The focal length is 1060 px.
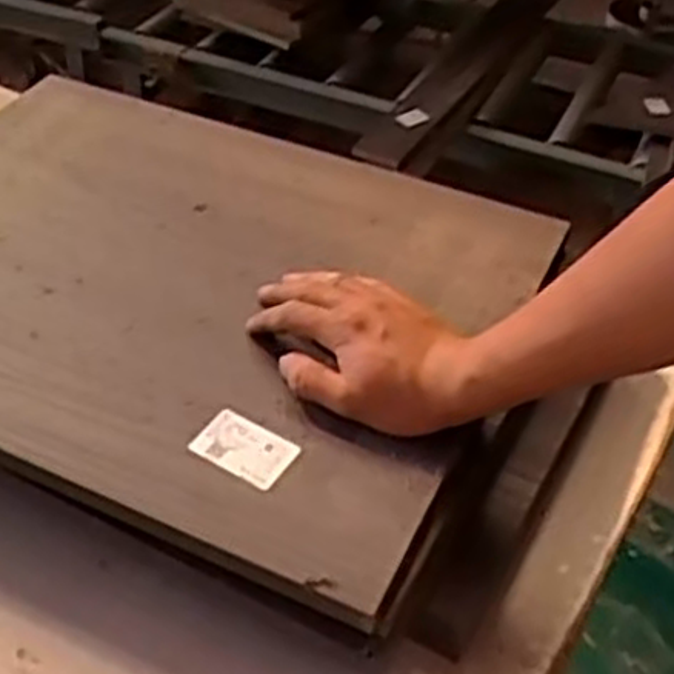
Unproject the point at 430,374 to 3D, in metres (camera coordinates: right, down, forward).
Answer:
(0.057, 0.023, 0.656)

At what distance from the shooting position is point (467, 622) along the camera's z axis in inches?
26.61

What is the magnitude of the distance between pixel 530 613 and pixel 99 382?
0.314 metres

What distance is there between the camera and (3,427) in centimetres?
66.5

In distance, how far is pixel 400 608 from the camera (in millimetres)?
616

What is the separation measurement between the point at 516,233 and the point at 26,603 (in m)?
0.453

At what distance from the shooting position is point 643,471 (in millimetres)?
777

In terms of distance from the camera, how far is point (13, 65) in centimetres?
275.8

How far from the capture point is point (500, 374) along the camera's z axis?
629 millimetres

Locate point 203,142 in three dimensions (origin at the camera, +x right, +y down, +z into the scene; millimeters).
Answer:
(-116, -170, 911)

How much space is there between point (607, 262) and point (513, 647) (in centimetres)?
25.5

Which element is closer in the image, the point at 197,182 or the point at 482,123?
the point at 197,182

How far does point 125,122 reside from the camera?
0.924m

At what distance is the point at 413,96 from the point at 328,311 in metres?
1.547

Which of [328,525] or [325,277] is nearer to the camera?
[328,525]

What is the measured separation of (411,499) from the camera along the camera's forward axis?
64.4cm

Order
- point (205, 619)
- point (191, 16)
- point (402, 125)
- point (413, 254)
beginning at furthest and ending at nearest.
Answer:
point (191, 16)
point (402, 125)
point (413, 254)
point (205, 619)

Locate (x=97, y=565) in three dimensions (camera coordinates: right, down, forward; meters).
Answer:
(-0.157, 0.149, 0.696)

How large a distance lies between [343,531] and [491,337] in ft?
0.475

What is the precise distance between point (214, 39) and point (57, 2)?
446 mm

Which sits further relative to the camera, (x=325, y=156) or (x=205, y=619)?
(x=325, y=156)

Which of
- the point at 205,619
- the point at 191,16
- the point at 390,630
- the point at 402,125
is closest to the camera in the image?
the point at 390,630

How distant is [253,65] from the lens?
2309 millimetres
